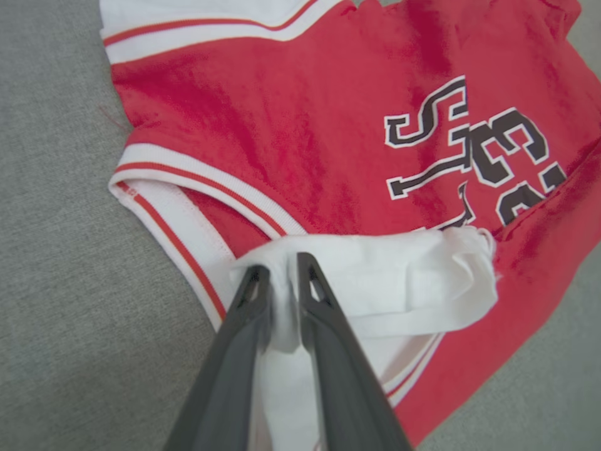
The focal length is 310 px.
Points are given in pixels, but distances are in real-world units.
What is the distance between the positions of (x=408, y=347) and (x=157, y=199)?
13.3cm

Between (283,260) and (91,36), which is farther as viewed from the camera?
(91,36)

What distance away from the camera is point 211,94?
0.151 meters

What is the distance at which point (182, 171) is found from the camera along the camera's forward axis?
136mm

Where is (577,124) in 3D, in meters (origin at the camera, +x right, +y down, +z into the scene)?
(0.226, -0.082, 0.249)

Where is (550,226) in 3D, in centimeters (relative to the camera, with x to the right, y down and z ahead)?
(15.8, 0.1, 19.3)

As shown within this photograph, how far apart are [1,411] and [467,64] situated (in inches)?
12.65

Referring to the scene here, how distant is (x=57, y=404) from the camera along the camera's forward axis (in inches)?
4.26

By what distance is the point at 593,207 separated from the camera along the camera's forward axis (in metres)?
0.204

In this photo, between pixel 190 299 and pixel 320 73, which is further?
pixel 320 73

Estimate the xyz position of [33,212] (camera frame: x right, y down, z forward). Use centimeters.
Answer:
(-11.5, -0.6, 12.6)

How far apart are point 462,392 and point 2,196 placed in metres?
0.241

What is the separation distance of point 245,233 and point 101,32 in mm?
118

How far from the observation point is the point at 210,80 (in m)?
0.150

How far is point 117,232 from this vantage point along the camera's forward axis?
132mm

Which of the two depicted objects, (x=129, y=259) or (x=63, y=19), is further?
(x=63, y=19)

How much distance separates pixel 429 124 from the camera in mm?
182

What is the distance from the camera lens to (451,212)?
171 millimetres

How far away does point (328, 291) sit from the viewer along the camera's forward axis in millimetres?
83

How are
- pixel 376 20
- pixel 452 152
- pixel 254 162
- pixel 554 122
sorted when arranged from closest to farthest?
pixel 254 162, pixel 452 152, pixel 376 20, pixel 554 122

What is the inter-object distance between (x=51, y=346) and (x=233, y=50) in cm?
15.6

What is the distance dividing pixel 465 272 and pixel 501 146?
0.436 ft

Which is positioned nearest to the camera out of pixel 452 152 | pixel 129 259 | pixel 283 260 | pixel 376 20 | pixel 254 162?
pixel 283 260
